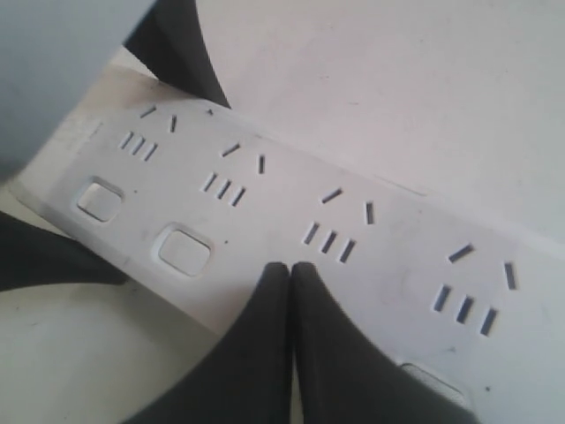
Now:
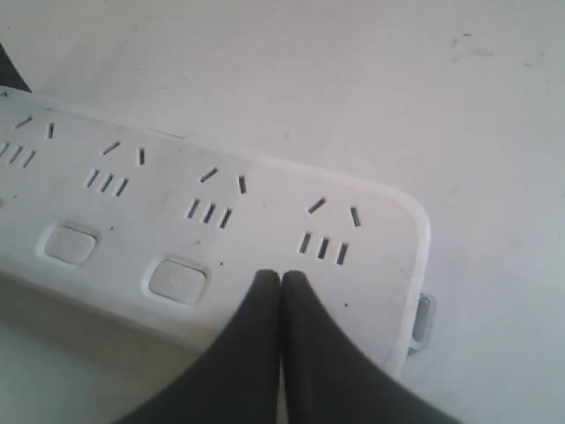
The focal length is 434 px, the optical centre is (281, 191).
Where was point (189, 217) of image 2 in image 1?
[437, 310]
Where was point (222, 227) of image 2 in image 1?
[483, 333]
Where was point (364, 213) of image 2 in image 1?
out of view
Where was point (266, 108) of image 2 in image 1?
[488, 128]
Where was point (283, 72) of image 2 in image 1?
[514, 81]
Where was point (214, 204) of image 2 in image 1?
[471, 298]
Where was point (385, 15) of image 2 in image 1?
out of view
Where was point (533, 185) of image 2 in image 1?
out of view
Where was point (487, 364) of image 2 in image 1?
out of view
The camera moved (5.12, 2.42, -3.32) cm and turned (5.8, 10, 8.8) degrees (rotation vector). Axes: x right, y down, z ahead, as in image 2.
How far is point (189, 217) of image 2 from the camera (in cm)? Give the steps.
Same point in image 1: (437, 310)
Lens distortion: small
With the camera's turn undone = (437, 310) rotated by (-5.8, -10, -8.8) degrees = (378, 332)
Shift in x = 378 - 189 = 189 px
Pixels from centre = 378 - 281 = 97 px
Depth = (focal length * move right - pixels from centre * move ahead) / shift = (434 * 5.12 - 97 * (-3.32)) / 189 = (2222.08 - (-322.04)) / 189 = 2544.12 / 189 = 13.5 cm
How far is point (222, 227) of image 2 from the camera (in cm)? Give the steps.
Same point in image 1: (483, 333)
Lens distortion: small
With the camera's turn undone = (483, 333) rotated by (-5.8, -10, -8.8) degrees = (424, 345)
Shift in x = 424 - 222 = 202 px
Pixels from centre = 424 - 281 = 143 px
Depth = (focal length * move right - pixels from centre * move ahead) / shift = (434 * 5.12 - 143 * (-3.32)) / 202 = (2222.08 - (-474.76)) / 202 = 2696.84 / 202 = 13.4 cm
